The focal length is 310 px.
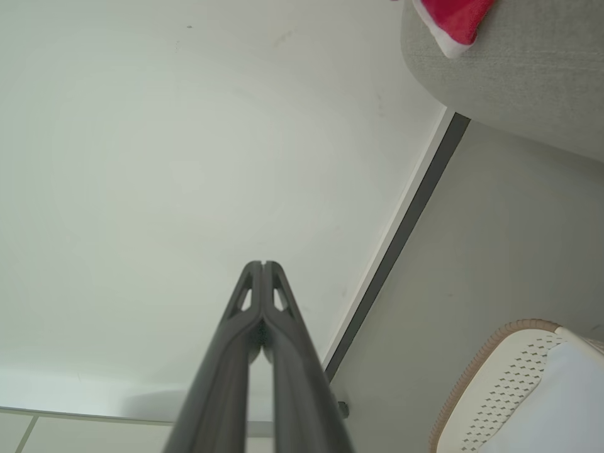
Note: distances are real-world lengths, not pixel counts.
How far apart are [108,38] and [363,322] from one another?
0.914m

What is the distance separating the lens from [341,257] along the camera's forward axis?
818 mm

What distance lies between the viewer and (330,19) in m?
0.570

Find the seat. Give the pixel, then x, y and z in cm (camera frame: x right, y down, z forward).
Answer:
(557, 76), at (15.9, -9.4, 21.2)

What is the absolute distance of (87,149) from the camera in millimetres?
584

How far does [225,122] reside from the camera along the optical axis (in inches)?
24.19

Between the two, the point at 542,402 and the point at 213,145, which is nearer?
the point at 542,402

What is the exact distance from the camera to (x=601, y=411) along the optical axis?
0.346m

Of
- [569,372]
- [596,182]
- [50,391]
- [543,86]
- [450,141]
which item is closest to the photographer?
[543,86]

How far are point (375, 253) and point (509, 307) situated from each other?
1.103 feet

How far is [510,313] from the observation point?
536mm

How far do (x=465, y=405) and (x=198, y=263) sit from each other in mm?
609

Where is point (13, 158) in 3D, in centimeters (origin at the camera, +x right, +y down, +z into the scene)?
(-58.5, -14.1, 56.0)

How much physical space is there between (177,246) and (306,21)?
21.00 inches

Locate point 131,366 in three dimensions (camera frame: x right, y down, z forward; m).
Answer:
(-0.540, 0.443, 0.886)

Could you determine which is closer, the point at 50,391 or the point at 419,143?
the point at 419,143

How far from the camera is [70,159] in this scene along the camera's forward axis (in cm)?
58.5

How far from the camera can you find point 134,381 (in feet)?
3.020
